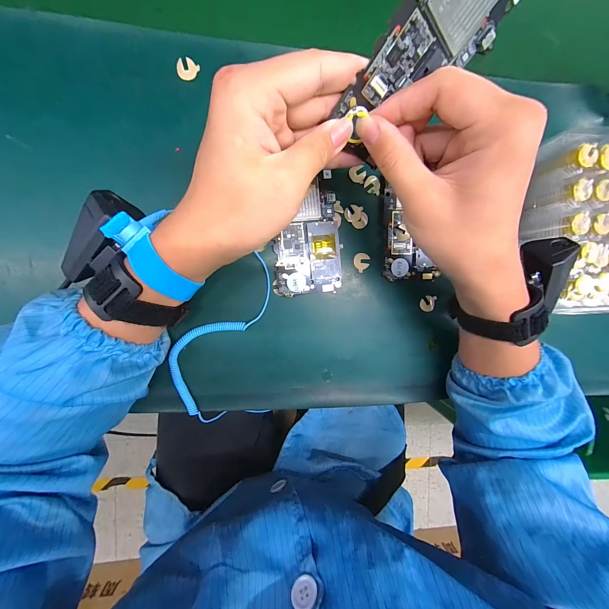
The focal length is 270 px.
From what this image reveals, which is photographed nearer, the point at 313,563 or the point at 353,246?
the point at 313,563

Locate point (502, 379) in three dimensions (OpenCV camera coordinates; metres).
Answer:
(0.175, 0.066, 0.237)

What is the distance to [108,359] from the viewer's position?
18.5 cm

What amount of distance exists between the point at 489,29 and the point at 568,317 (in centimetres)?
81.6

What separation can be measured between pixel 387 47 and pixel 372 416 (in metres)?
0.49

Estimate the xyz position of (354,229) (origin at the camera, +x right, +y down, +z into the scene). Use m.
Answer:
(0.053, -0.079, 0.282)

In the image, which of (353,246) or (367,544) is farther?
(353,246)

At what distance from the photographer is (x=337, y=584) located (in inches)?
7.57

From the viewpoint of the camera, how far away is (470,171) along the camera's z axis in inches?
5.94

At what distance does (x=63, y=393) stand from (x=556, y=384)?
0.37 meters

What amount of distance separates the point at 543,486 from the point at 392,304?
0.20 m

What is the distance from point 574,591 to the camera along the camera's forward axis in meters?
0.18

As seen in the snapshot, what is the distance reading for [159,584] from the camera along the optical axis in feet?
0.69

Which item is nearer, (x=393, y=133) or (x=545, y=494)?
(x=393, y=133)

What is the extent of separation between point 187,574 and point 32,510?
0.12 metres

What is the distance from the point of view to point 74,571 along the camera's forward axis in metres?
0.21

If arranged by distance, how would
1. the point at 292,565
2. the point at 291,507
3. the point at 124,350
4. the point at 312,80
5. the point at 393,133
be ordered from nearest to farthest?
the point at 312,80, the point at 393,133, the point at 124,350, the point at 292,565, the point at 291,507

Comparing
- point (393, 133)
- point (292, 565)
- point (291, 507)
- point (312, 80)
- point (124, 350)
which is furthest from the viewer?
point (291, 507)

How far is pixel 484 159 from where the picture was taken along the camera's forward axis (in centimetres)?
14.5

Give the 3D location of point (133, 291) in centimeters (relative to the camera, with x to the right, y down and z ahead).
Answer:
(-11.0, -0.9, 17.3)

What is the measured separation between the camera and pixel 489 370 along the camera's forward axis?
0.796 ft

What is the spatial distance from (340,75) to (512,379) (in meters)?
0.27

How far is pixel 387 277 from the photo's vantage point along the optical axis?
288mm
